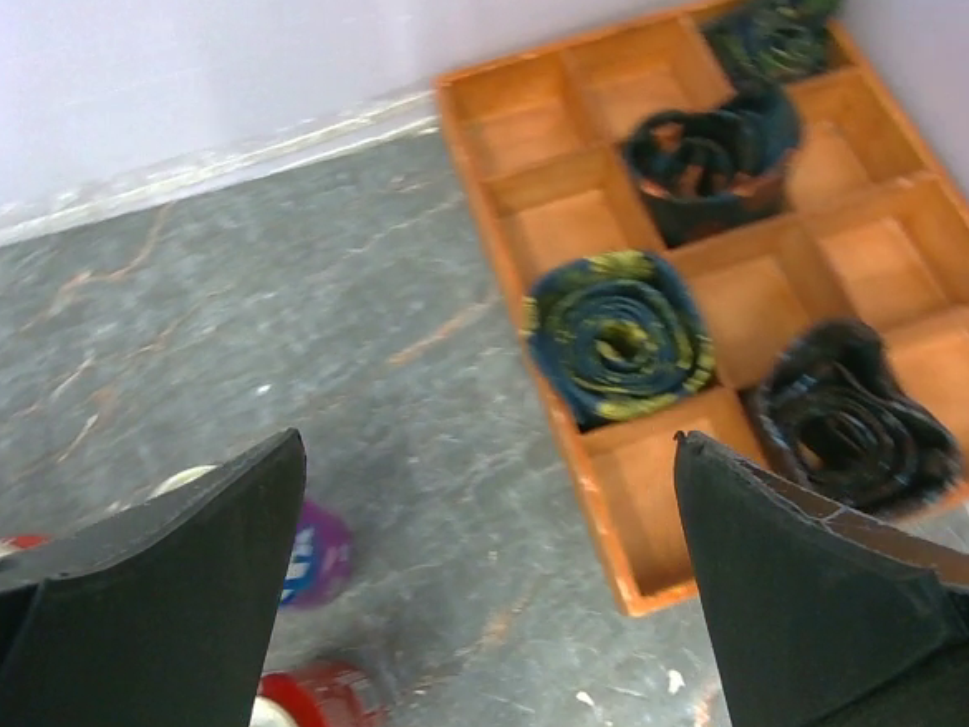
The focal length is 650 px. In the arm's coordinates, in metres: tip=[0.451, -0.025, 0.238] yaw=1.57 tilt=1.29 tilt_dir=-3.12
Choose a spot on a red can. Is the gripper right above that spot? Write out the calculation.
Red can: pixel (305, 726)
Spot straight below the gripper: (520, 568)
Offset right in the image ≈ -0.079 m
Offset up in the image ≈ -0.069 m
Image right, in the arm's axes = (cos(yaw), sin(yaw)) = (cos(1.57), sin(1.57)) = (0.001, 1.000)
Image up, in the arm's axes = (-sin(yaw), cos(yaw)) = (-1.000, 0.001)
Move = offset right × image right + offset up × image up = -0.079 × (0.001, 1.000) + (-0.069) × (-1.000, 0.001) = (0.069, -0.079) m
Target = tip + move = (0.451, -0.025) + (0.069, -0.079) = (0.520, -0.104) m
Length of the move = √(0.069² + (-0.079)²) = 0.105 m
Lined up (within 0.02 m)? 0.105 ≥ 0.02, so no
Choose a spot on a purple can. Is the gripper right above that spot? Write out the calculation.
Purple can: pixel (317, 552)
Spot straight below the gripper: (520, 568)
Offset right in the image ≈ -0.094 m
Offset up in the image ≈ 0.001 m
Image right, in the arm's axes = (cos(yaw), sin(yaw)) = (cos(1.57), sin(1.57)) = (0.001, 1.000)
Image up, in the arm's axes = (-sin(yaw), cos(yaw)) = (-1.000, 0.001)
Move = offset right × image right + offset up × image up = -0.094 × (0.001, 1.000) + 0.001 × (-1.000, 0.001) = (-0.001, -0.094) m
Target = tip + move = (0.451, -0.025) + (-0.001, -0.094) = (0.450, -0.119) m
Length of the move = √((-0.001)² + (-0.094)²) = 0.094 m
Lined up (within 0.02 m)? 0.094 ≥ 0.02, so no
